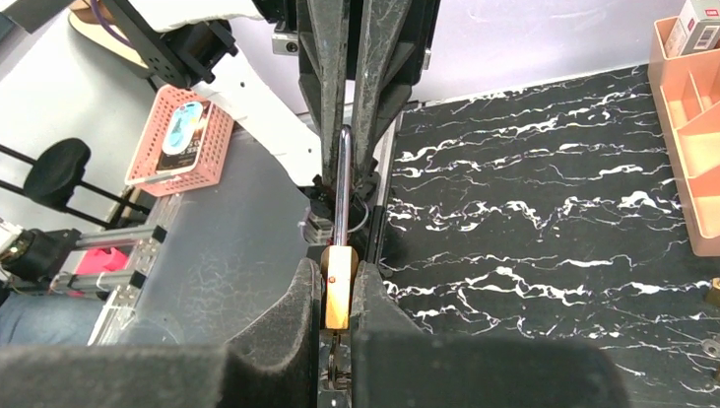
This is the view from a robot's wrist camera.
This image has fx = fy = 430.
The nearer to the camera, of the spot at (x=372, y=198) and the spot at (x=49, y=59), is the spot at (x=372, y=198).
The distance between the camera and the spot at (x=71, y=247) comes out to 99.7 cm.
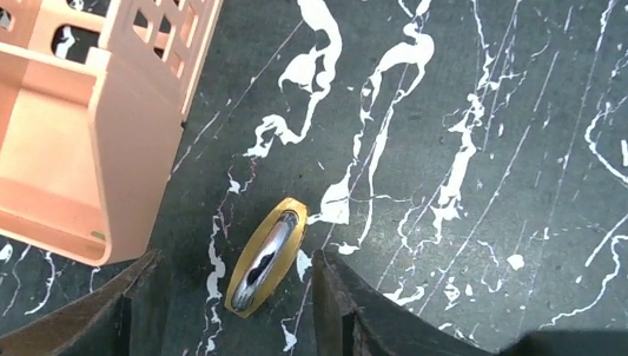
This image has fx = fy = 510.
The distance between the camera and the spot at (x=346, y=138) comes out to 23.0 cm.
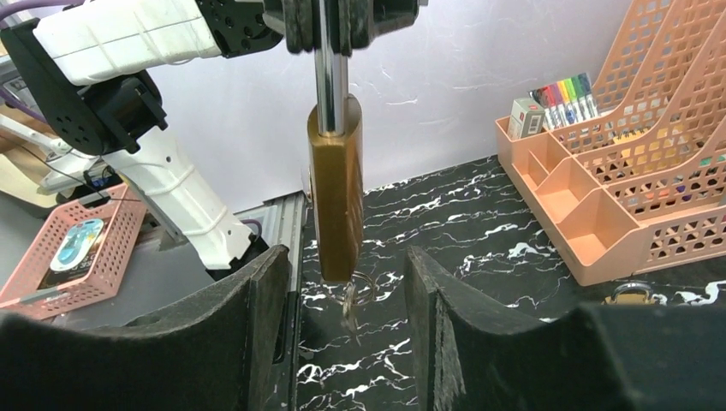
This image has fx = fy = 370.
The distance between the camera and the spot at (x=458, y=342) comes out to 7.3 cm.
